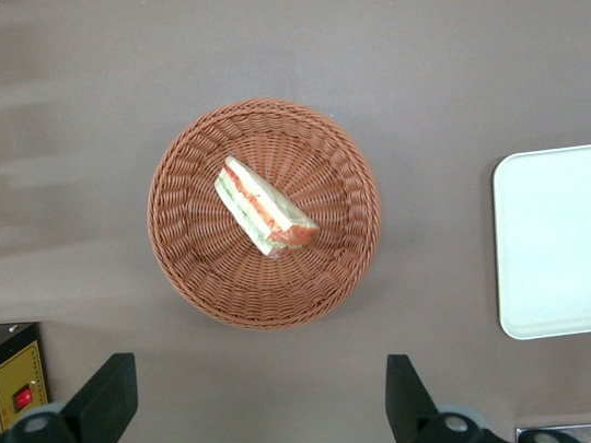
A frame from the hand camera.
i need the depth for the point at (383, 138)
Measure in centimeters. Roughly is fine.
I'd say 57 centimeters.

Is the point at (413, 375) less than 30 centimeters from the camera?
yes

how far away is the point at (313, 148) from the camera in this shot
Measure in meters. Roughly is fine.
0.56 meters or so.

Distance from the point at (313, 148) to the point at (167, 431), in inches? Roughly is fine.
Just about 19 inches.

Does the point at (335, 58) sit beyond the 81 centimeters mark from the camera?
no

